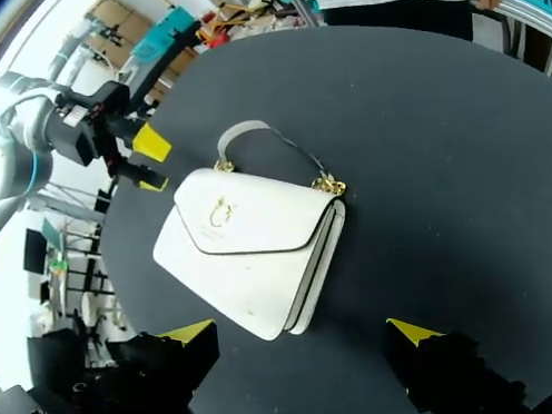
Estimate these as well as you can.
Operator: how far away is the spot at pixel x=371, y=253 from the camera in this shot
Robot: Its depth is about 0.194m.
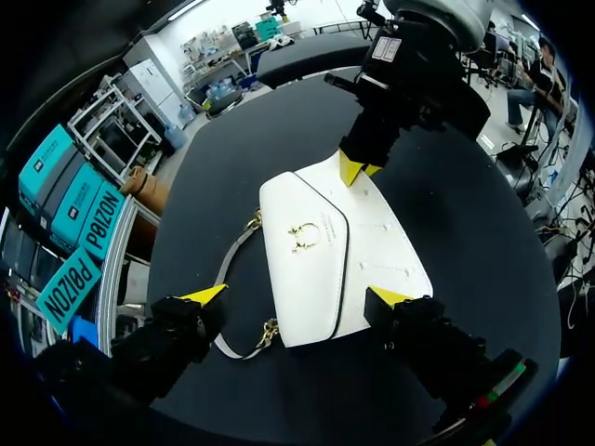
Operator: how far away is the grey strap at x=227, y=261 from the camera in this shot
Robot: Its depth is about 0.271m.
